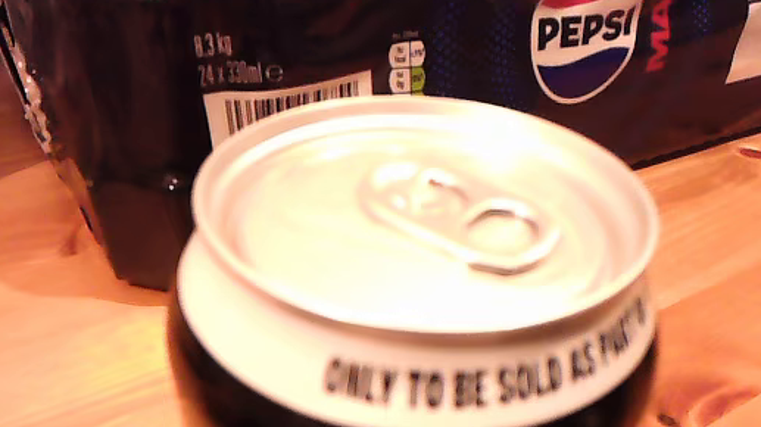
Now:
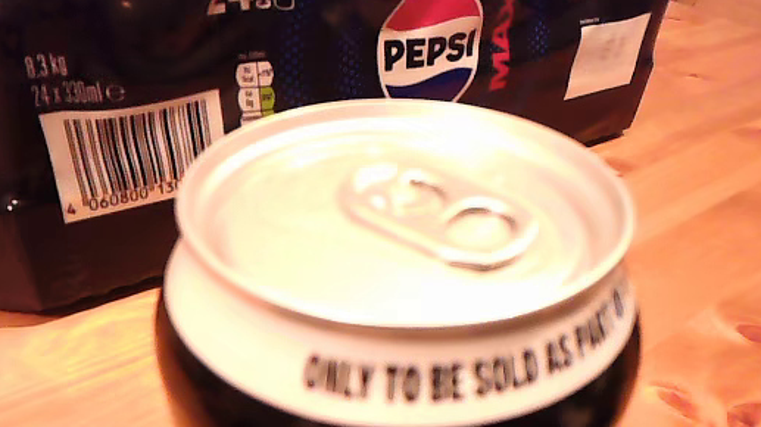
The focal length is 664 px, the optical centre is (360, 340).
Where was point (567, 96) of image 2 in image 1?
[729, 79]
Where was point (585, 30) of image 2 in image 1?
[752, 7]
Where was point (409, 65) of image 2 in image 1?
[563, 44]
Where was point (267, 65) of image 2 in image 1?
[419, 45]
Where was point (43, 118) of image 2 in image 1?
[207, 98]
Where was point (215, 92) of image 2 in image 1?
[367, 72]
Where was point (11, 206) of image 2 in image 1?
[172, 186]
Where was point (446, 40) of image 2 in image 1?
[603, 18]
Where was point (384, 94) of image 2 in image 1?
[535, 75]
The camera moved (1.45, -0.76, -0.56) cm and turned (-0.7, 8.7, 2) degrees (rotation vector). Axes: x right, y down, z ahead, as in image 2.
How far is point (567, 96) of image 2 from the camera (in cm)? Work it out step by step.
Same point in image 1: (729, 79)
Lens distortion: small
Without the rotation = (729, 79) rotated by (0.7, -8.7, -2) degrees = (599, 77)
Parallax in x = 599 - 567 = 32 px
Pixels from centre = 599 - 360 = 239 px
Depth = (focal length * move right - pixels from centre * move ahead) / parallax = (664 * 1.45 - 239 * (-0.56)) / 32 = (962.8 - (-133.84)) / 32 = 1096.64 / 32 = 34.3 cm
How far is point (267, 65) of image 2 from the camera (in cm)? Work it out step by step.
Same point in image 1: (419, 45)
Lens distortion: small
Without the rotation = (419, 45) rotated by (0.7, -8.7, -2) degrees = (307, 35)
Parallax in x = 307 - 267 = 40 px
Pixels from centre = 307 - 360 = -53 px
Depth = (focal length * move right - pixels from centre * move ahead) / parallax = (664 * 1.45 - (-53) * (-0.56)) / 40 = (962.8 - 29.68) / 40 = 933.12 / 40 = 23.3 cm
